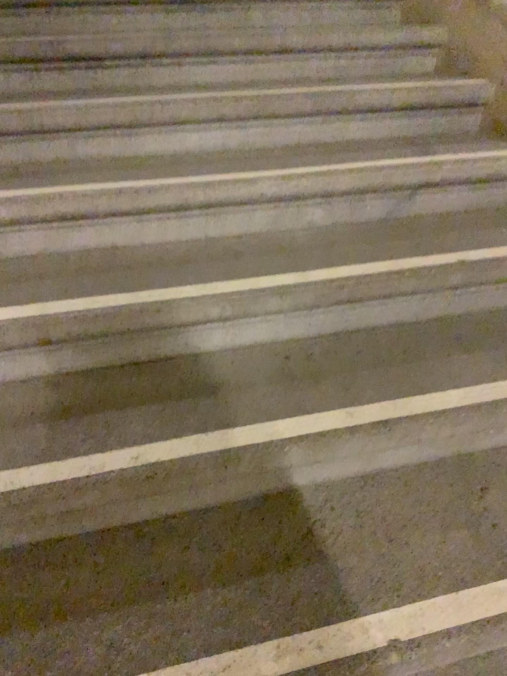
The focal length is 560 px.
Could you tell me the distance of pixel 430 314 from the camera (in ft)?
4.43

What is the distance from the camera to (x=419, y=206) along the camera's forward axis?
153cm

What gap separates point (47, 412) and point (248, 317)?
1.54ft

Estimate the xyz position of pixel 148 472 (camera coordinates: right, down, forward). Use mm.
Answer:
(-180, 245, 967)

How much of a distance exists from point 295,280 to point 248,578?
601 millimetres

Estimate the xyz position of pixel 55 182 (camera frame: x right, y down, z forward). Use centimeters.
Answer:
(-49, -37, 141)

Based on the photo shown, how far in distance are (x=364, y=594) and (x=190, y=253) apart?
82 centimetres

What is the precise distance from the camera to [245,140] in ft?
5.26

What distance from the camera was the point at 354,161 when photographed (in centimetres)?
157

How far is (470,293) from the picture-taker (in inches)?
53.7

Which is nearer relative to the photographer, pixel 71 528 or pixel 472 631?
pixel 472 631

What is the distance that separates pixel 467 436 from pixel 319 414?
1.07 ft

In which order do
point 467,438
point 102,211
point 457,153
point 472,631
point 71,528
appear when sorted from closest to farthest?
point 472,631
point 71,528
point 467,438
point 102,211
point 457,153

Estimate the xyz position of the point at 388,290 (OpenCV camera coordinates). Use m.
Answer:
(0.31, -0.09, 1.28)

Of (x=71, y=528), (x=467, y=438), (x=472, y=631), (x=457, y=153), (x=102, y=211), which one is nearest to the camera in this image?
(x=472, y=631)

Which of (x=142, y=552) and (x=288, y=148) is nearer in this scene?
(x=142, y=552)

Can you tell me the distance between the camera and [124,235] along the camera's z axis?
1.39 metres

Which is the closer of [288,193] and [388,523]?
[388,523]

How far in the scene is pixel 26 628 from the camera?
87 cm

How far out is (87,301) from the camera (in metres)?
1.13

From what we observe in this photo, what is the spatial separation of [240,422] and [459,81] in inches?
54.5

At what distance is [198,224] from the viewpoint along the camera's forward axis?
1450 mm

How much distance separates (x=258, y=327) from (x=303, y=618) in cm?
63
